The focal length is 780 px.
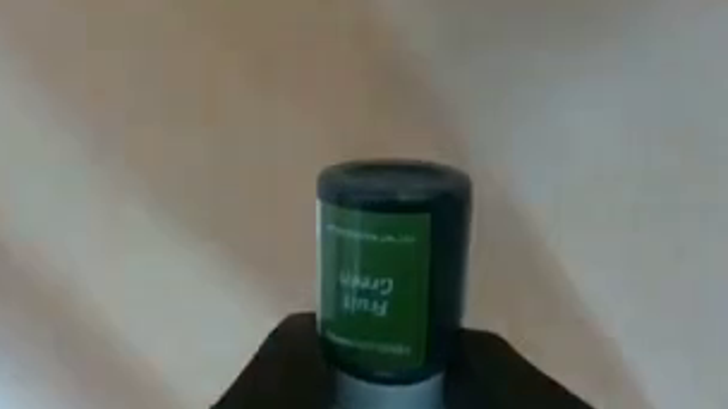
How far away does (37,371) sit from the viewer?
0.129 meters

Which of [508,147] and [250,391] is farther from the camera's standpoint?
[508,147]

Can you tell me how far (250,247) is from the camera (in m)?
0.123

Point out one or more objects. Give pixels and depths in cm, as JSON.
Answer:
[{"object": "green-labelled bottle", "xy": [386, 288], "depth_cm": 8.7}]

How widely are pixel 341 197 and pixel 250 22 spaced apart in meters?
0.031

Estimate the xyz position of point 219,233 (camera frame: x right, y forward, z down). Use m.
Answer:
(-0.023, 0.120, 0.005)

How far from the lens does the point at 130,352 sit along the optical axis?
0.427ft

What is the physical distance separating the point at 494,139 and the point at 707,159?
3.6 centimetres

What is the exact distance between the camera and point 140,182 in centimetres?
11.3

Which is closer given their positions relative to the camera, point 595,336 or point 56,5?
point 56,5

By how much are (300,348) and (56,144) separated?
0.047m

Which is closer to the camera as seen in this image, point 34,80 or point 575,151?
point 34,80

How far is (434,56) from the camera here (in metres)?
0.110

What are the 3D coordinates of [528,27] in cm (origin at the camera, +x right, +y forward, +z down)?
(2.3, 11.0, -2.5)

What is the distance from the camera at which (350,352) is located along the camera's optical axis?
0.297 ft

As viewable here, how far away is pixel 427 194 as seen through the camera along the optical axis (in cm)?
8.5

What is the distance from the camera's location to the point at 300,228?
0.401 ft

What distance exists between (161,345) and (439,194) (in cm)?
6.7
